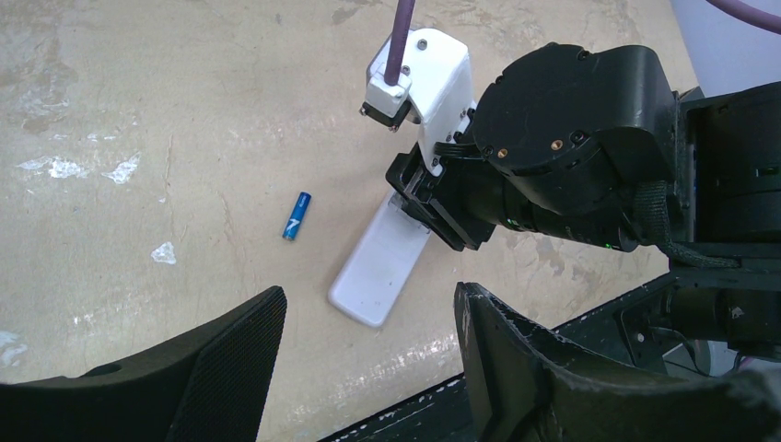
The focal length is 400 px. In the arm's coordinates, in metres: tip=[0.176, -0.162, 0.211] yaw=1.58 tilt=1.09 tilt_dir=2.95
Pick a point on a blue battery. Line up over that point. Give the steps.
Blue battery: at (299, 211)
Where the gripper would land: (299, 300)
Error right in the picture ~ -0.004 m
Error up in the picture ~ 0.074 m
Picture right, in the arm's axes = (cos(yaw), sin(yaw)) = (cos(1.58), sin(1.58)) = (-0.009, 1.000)
Picture up, in the arm's axes = (-sin(yaw), cos(yaw)) = (-1.000, -0.009)
Move = error right * picture right + error up * picture up = -0.004 * (-0.009, 1.000) + 0.074 * (-1.000, -0.009) = (-0.074, -0.005) m
New position = tip + move = (0.176, -0.162) + (-0.074, -0.005) = (0.102, -0.167) m
Distance to move = sqrt((-0.074)**2 + (-0.005)**2) = 0.074 m
Lined up before moving (within 0.02 m)? 0.074 >= 0.02, so no
